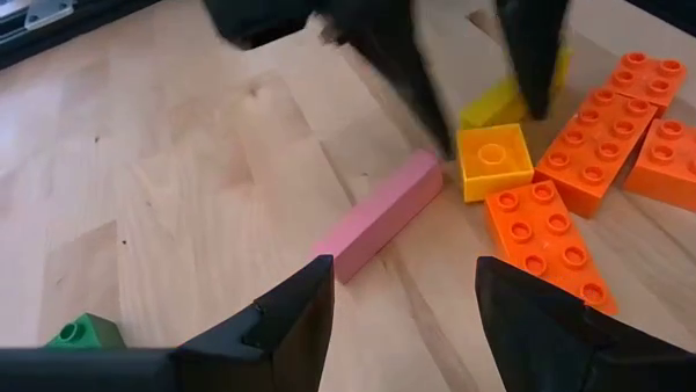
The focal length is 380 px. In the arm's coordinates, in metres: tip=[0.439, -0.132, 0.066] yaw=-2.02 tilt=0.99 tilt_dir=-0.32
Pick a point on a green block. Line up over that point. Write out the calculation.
Green block: at (90, 332)
Going straight down, the gripper lands at: (428, 345)
Error right in the picture ≈ -0.159 m
Error up in the picture ≈ 0.010 m
Picture right, in the arm's axes = (cos(yaw), sin(yaw)) = (cos(-2.02), sin(-2.02)) = (-0.434, -0.901)
Picture up, in the arm's axes = (-sin(yaw), cos(yaw)) = (0.901, -0.434)
Move = error right × picture right + error up × picture up = -0.159 × (-0.434, -0.901) + 0.010 × (0.901, -0.434) = (0.078, 0.139) m
New position = tip + move = (0.439, -0.132) + (0.078, 0.139) = (0.517, 0.007) m
Length of the move = √(0.078² + 0.139²) = 0.159 m
Lined up before moving (within 0.02 m)? 0.159 ≥ 0.02, so no
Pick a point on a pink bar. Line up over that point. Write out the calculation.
Pink bar: at (385, 212)
Going straight down, the gripper lands at: (428, 345)
Error right in the picture ≈ -0.013 m
Error up in the picture ≈ 0.055 m
Picture right, in the arm's axes = (cos(yaw), sin(yaw)) = (cos(-2.02), sin(-2.02)) = (-0.434, -0.901)
Picture up, in the arm's axes = (-sin(yaw), cos(yaw)) = (0.901, -0.434)
Move = error right × picture right + error up × picture up = -0.013 × (-0.434, -0.901) + 0.055 × (0.901, -0.434) = (0.055, -0.012) m
New position = tip + move = (0.439, -0.132) + (0.055, -0.012) = (0.494, -0.144) m
Length of the move = √(0.055² + (-0.012)²) = 0.056 m
Lined up before moving (within 0.02 m)? 0.056 ≥ 0.02, so no
